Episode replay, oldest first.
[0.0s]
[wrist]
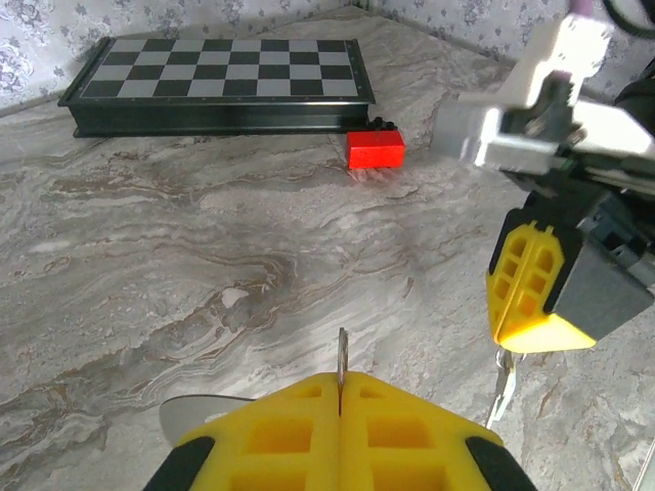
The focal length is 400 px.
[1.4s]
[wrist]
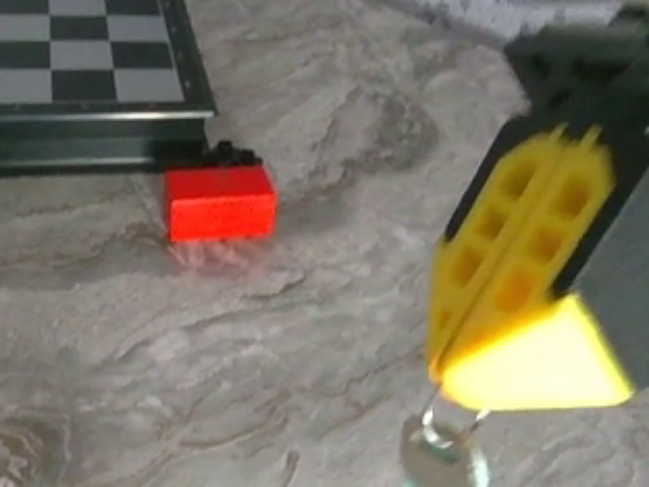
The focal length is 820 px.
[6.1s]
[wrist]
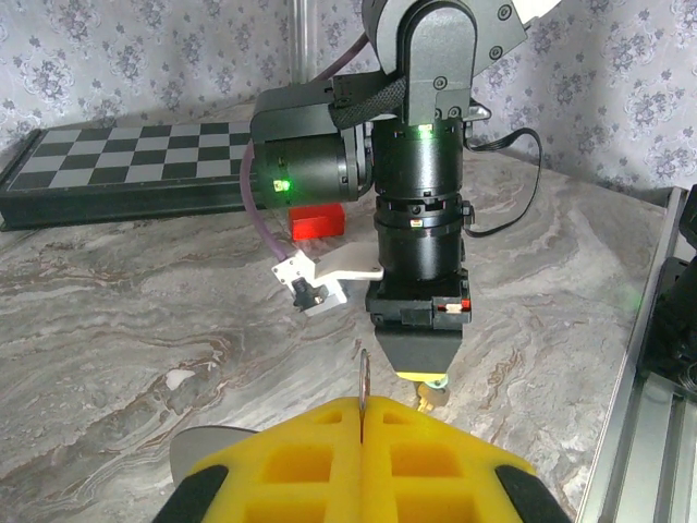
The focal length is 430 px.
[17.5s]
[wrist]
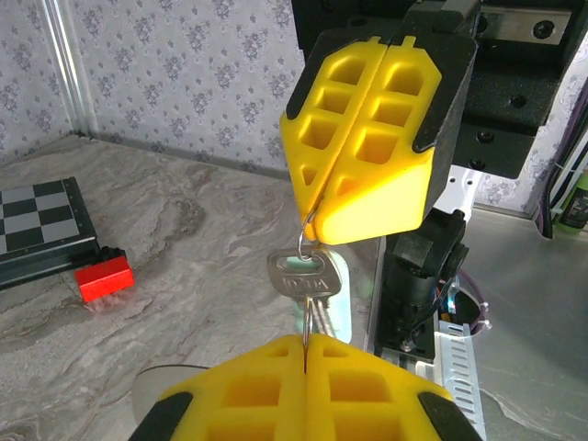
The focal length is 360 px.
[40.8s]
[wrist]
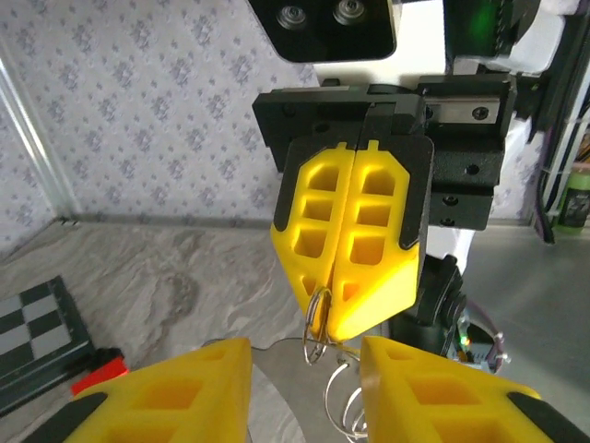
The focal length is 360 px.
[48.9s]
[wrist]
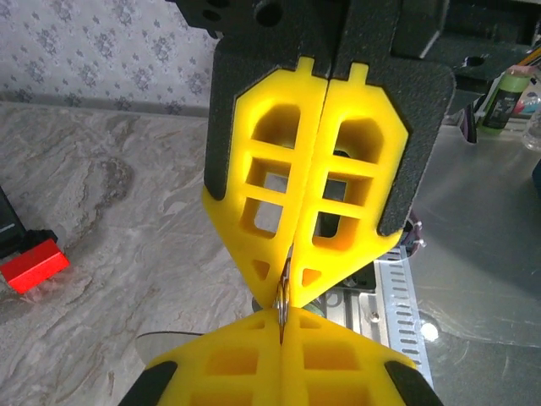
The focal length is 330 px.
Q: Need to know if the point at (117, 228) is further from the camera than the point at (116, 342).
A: yep
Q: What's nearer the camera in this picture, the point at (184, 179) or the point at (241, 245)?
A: Between the point at (184, 179) and the point at (241, 245), the one more in the foreground is the point at (241, 245).
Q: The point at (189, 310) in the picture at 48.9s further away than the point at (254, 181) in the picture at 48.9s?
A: yep
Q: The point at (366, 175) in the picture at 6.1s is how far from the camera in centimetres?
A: Along the camera's viewing axis, the point at (366, 175) in the picture at 6.1s is 25.3 cm out.
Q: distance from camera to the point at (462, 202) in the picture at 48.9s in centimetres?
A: In camera coordinates, the point at (462, 202) in the picture at 48.9s has a depth of 51.6 cm.
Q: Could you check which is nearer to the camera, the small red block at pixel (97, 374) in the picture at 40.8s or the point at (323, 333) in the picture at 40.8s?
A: Between the small red block at pixel (97, 374) in the picture at 40.8s and the point at (323, 333) in the picture at 40.8s, the one closer to the camera is the point at (323, 333) in the picture at 40.8s.
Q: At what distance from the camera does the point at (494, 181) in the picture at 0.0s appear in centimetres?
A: The z-distance from the camera to the point at (494, 181) in the picture at 0.0s is 44.6 cm.
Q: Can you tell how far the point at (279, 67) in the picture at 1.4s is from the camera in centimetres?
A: The depth at the point at (279, 67) in the picture at 1.4s is 64.7 cm.
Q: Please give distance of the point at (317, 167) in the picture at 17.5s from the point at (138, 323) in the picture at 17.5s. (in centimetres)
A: The segment joining the point at (317, 167) in the picture at 17.5s and the point at (138, 323) in the picture at 17.5s has a length of 39.5 cm.
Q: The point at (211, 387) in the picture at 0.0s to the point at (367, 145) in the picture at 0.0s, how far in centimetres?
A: Taking depth into account, the point at (211, 387) in the picture at 0.0s and the point at (367, 145) in the picture at 0.0s are 28.3 cm apart.
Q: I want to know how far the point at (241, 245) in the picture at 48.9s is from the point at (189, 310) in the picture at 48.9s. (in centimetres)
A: The vector from the point at (241, 245) in the picture at 48.9s to the point at (189, 310) in the picture at 48.9s has a length of 32.9 cm.
